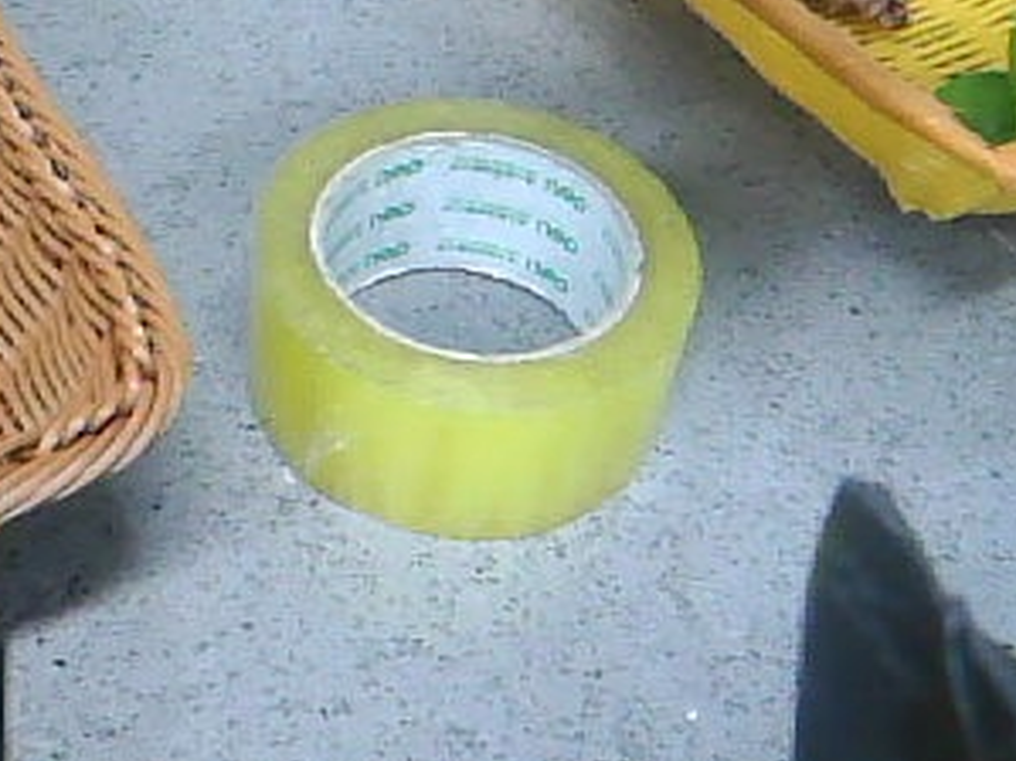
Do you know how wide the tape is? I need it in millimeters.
Approx. 102 millimetres.

